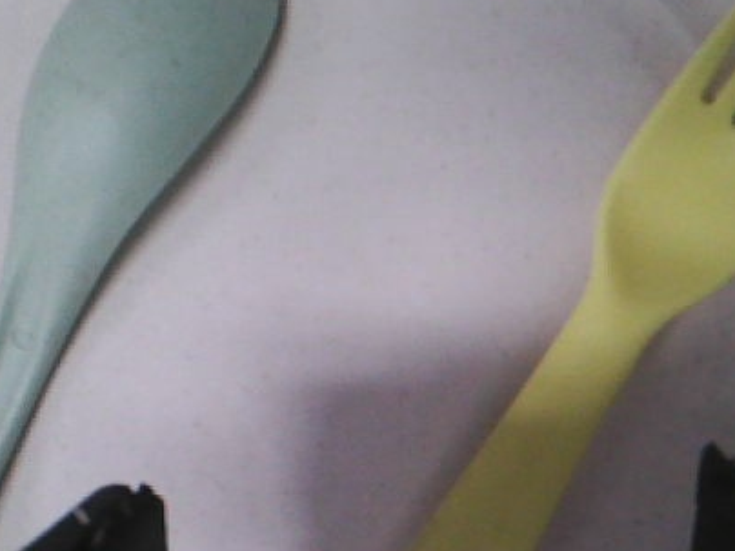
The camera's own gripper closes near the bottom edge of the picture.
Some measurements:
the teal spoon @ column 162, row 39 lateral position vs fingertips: 43 millimeters to the left.
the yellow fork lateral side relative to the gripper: Right.
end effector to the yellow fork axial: 40 millimeters.
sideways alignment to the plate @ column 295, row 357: 23 millimeters to the left.
